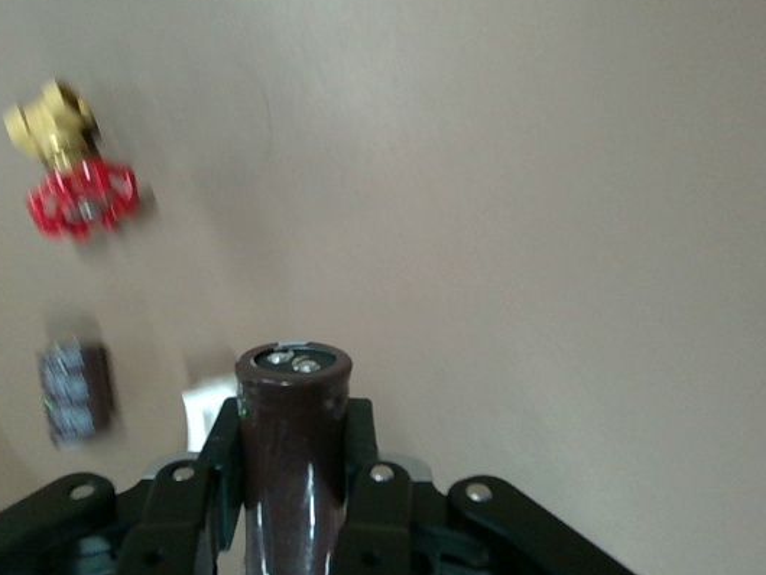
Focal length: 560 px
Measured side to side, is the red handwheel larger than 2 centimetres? Yes
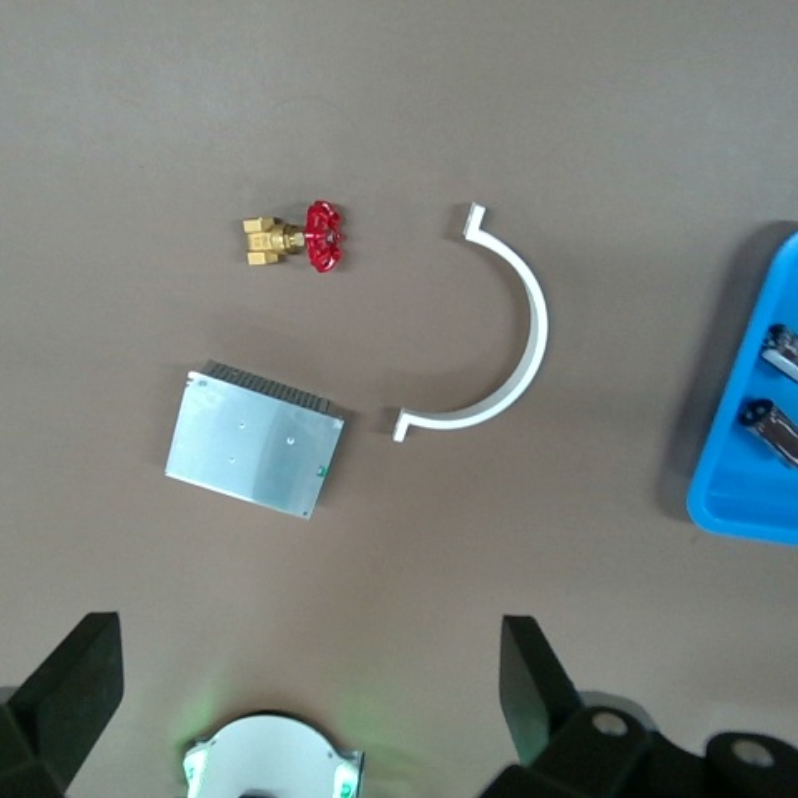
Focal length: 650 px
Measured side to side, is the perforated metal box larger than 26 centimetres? No
